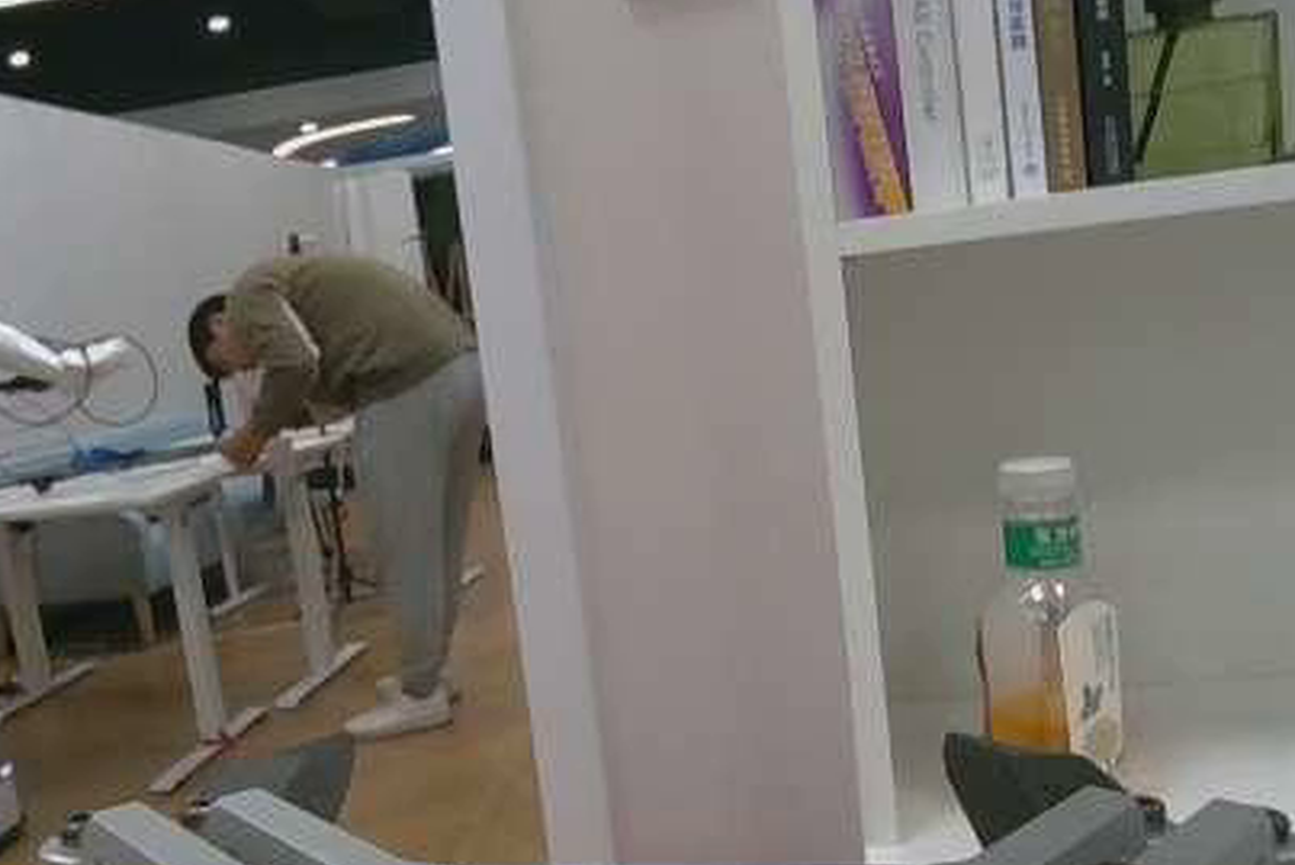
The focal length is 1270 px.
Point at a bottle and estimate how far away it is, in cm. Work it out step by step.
Location: (1049, 635)
Endpoints: (984, 612), (1113, 612)
Apparent span = 1113 - 984 = 129 px
Physical span ≈ 6.6 cm
Depth = focal length · physical span / apparent span = 1270 · 6.6 / 129 = 65.0 cm
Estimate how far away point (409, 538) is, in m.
3.052
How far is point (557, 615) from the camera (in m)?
0.967
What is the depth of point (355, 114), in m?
5.835
